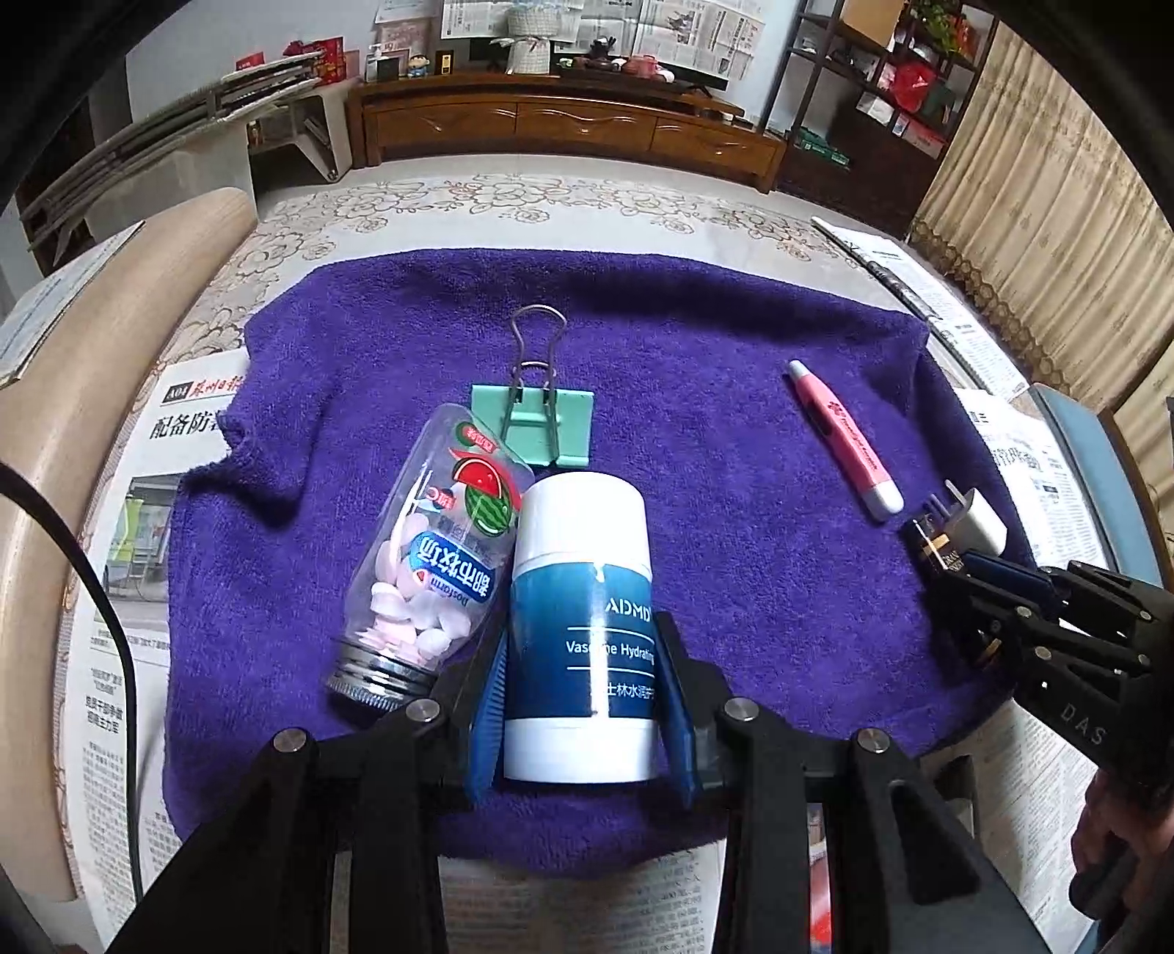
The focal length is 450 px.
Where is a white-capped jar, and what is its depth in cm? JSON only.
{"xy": [580, 671], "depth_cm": 8.7}
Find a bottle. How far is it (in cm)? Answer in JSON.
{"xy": [425, 581], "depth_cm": 9.8}
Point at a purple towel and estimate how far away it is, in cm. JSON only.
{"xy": [780, 584], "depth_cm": 14.5}
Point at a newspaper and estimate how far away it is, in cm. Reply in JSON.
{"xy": [943, 326], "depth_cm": 29.6}
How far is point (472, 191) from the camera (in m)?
0.28
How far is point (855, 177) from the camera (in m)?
1.49
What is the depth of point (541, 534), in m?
0.10
